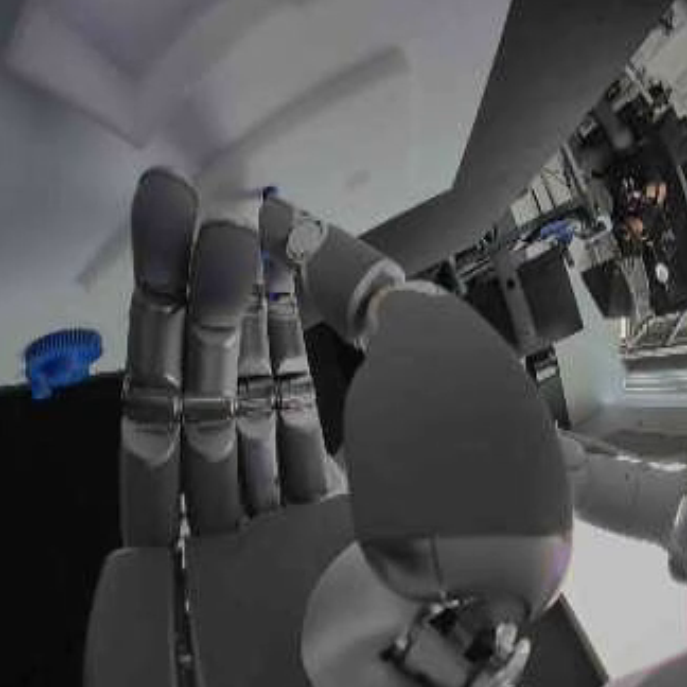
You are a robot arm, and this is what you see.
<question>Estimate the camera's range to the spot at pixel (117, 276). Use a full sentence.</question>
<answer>Measured from the camera, the spot at pixel (117, 276) is 126 millimetres away.</answer>
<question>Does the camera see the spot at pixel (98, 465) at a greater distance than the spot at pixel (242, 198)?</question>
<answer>yes</answer>
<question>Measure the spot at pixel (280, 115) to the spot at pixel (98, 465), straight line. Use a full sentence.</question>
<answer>The direct distance between the spot at pixel (280, 115) and the spot at pixel (98, 465) works out to 845 millimetres.</answer>
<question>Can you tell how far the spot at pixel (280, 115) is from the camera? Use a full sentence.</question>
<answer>By my estimate, the spot at pixel (280, 115) is 92 millimetres from the camera.</answer>
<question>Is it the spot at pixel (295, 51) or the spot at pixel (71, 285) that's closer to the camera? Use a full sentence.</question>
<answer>Between the spot at pixel (295, 51) and the spot at pixel (71, 285), the lens is nearest to the spot at pixel (295, 51).</answer>
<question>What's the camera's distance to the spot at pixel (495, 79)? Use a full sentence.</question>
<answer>The spot at pixel (495, 79) lies at roughly 127 millimetres from the camera.</answer>
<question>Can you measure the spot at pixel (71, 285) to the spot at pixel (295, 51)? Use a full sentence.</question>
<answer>The Euclidean distance from the spot at pixel (71, 285) to the spot at pixel (295, 51) measures 139 millimetres.</answer>
